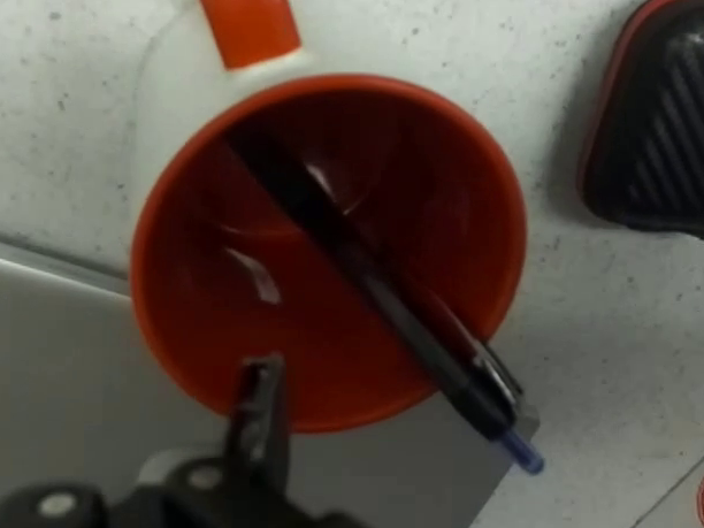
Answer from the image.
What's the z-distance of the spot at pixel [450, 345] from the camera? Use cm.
About 18.3cm.
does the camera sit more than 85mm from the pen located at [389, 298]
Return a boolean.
True
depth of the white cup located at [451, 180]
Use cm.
About 19.6cm.
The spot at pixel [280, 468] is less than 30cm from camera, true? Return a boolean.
True
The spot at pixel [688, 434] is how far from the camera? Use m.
About 0.356m.
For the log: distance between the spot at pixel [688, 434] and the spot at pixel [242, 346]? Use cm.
About 23.6cm.
